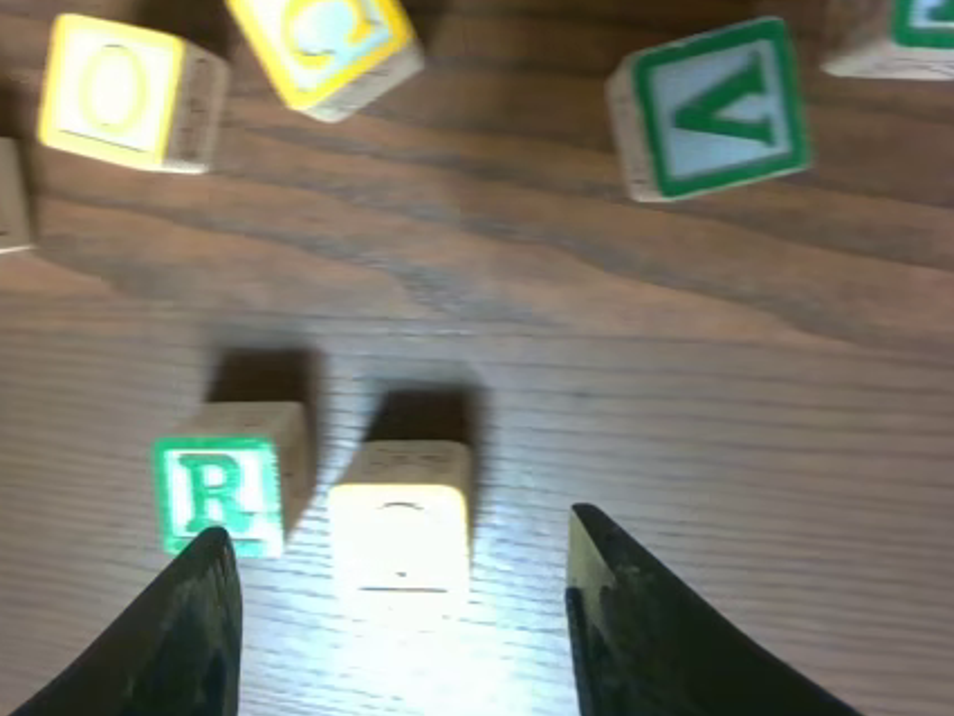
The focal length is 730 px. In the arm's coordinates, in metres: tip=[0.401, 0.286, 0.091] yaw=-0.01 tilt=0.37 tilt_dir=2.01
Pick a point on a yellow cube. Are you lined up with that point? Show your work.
Yellow cube: at (315, 5)
Going straight down, the gripper lands at: (444, 413)
Gap right in the picture ~ -0.026 m
Gap up in the picture ~ 0.094 m
Picture right, in the arm's axes = (cos(yaw), sin(yaw)) = (cos(-0.01), sin(-0.01)) = (1.000, -0.010)
Picture up, in the arm's axes = (-sin(yaw), cos(yaw)) = (0.010, 1.000)
Move = gap right * picture right + gap up * picture up = -0.026 * (1.000, -0.010) + 0.094 * (0.010, 1.000) = (-0.025, 0.094) m
Target = tip + move = (0.401, 0.286) + (-0.025, 0.094) = (0.376, 0.380) m
Length of the move = sqrt((-0.025)**2 + 0.094**2) = 0.097 m
Lined up (within 0.02 m)? 0.097 >= 0.02, so no
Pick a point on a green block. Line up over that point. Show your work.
Green block: at (705, 99)
Going straight down, the gripper lands at: (444, 413)
Gap right in the picture ~ 0.052 m
Gap up in the picture ~ 0.073 m
Picture right, in the arm's axes = (cos(yaw), sin(yaw)) = (cos(-0.01), sin(-0.01)) = (1.000, -0.010)
Picture up, in the arm's axes = (-sin(yaw), cos(yaw)) = (0.010, 1.000)
Move = gap right * picture right + gap up * picture up = 0.052 * (1.000, -0.010) + 0.073 * (0.010, 1.000) = (0.053, 0.072) m
Target = tip + move = (0.401, 0.286) + (0.053, 0.072) = (0.454, 0.358) m
Length of the move = sqrt(0.053**2 + 0.072**2) = 0.089 m
Already lined up (within 0.02 m)? 0.089 >= 0.02, so no
